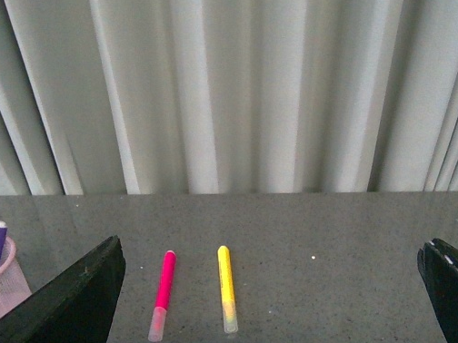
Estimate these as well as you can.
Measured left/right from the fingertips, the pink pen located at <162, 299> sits 10 cm to the left.
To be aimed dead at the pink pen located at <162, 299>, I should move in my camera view down.
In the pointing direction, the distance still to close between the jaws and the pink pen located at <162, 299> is 22 cm.
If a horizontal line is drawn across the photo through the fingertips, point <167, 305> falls below it.
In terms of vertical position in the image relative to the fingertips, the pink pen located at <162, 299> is further down.
